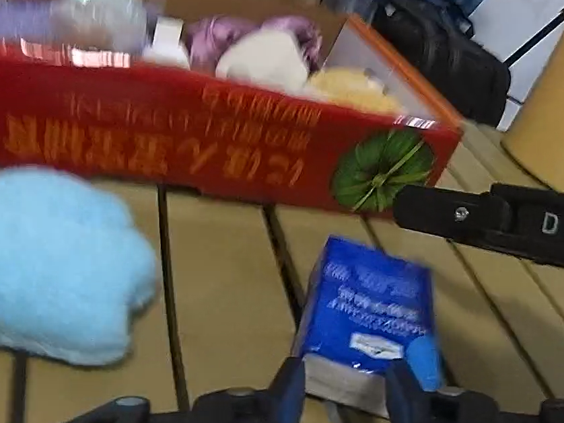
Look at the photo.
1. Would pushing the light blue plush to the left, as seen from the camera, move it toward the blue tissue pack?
No.
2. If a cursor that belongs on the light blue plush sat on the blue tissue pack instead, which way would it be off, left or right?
Right.
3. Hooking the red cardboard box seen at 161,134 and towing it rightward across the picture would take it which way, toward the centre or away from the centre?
Toward the centre.
